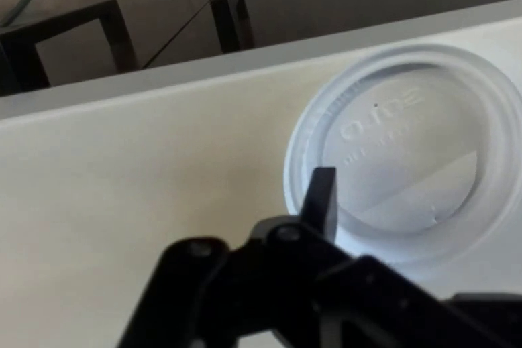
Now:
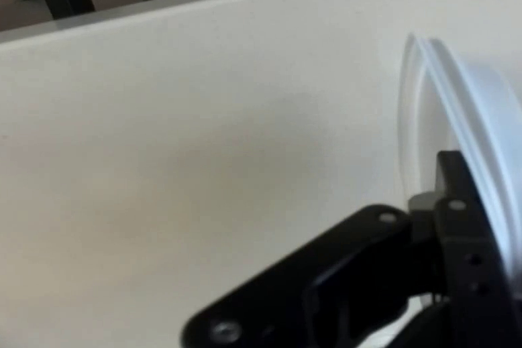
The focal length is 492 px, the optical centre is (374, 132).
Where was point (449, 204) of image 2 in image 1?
on the gripper
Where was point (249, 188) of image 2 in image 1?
hidden
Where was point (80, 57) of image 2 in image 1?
out of view
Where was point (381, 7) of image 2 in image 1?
[315, 101]
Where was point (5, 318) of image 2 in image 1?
out of view
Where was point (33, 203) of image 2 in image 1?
out of view
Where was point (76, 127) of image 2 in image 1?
out of view
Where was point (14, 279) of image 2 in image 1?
out of view
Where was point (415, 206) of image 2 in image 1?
on the gripper
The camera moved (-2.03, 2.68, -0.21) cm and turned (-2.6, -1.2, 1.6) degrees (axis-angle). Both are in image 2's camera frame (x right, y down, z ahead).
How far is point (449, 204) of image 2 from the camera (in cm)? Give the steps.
In image 1: it moves with the camera, so can't triangulate
Depth ≈ 13.0 cm
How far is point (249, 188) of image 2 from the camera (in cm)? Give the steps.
In image 1: hidden, so can't triangulate
Depth ≈ 19.3 cm
